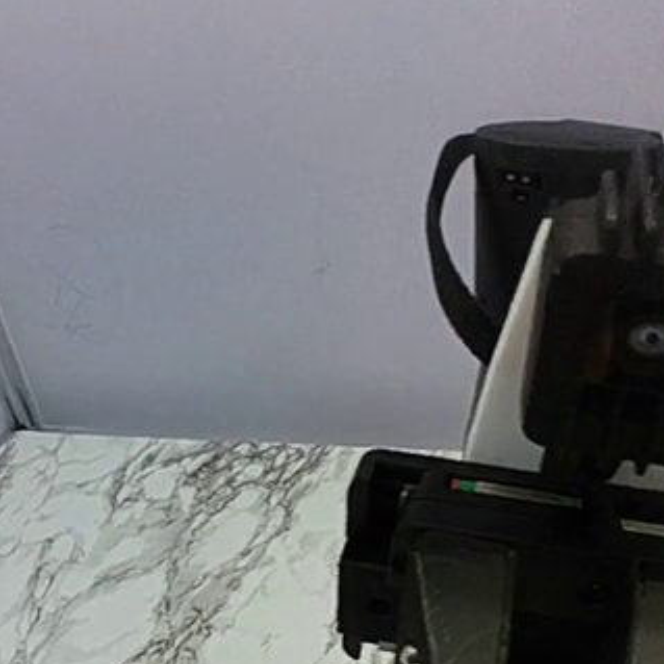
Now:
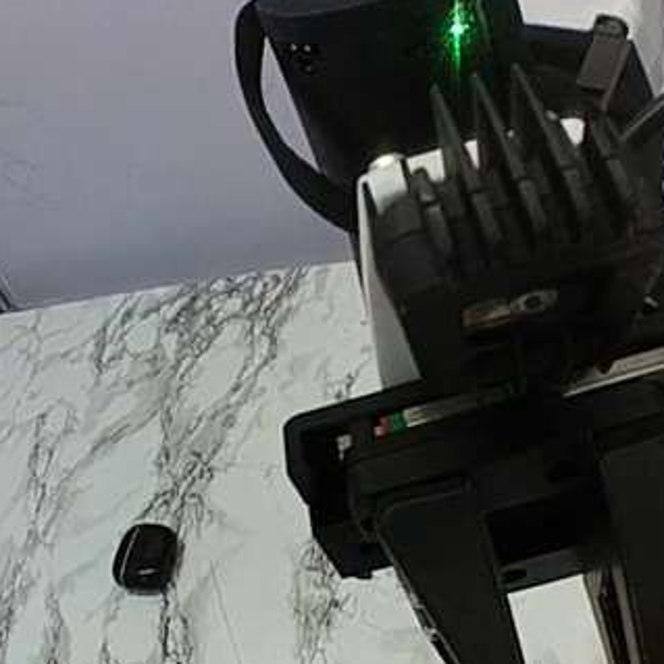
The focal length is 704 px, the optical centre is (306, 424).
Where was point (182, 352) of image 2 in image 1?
[197, 508]
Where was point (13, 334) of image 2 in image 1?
[33, 452]
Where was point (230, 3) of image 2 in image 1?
[302, 178]
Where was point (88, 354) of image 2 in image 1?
[104, 490]
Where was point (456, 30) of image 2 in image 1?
moved
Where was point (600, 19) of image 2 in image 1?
hidden
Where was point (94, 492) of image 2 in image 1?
[90, 626]
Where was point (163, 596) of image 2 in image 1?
out of view
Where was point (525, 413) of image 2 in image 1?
moved
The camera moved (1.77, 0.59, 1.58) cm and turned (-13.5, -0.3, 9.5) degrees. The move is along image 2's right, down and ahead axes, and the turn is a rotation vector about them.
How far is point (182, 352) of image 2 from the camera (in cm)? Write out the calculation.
Match in image 1: (197, 508)
Lens distortion: small
Corrected for the turn = (197, 508) rotated by (13.5, 0.3, -9.5) degrees = (203, 359)
Disparity in x = 203 - 182 = 21 px
Pixels from centre = 203 - 306 = -103 px
Depth = (focal length · move right - pixels from centre · move ahead) / disparity = (704 · 1.77 - (-103) · 1.58) / 21 = (1246.08 - (-162.74)) / 21 = 1408.82 / 21 = 67.1 cm
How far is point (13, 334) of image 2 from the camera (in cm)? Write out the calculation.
Match in image 1: (33, 452)
Lens distortion: too large to triangulate
Depth by eye ≈ 78.7 cm
